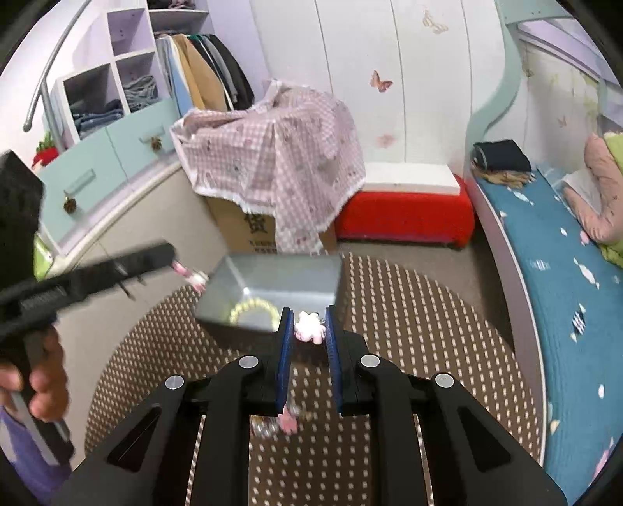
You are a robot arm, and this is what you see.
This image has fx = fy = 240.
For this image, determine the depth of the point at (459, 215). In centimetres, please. approx. 105 cm
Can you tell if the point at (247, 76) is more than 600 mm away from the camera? yep
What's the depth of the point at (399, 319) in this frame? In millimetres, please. approx. 247 mm
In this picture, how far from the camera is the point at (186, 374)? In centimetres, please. approx. 24 cm
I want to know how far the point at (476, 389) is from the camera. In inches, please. approx. 6 in
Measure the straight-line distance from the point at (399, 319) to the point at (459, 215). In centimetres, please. approx. 109 cm
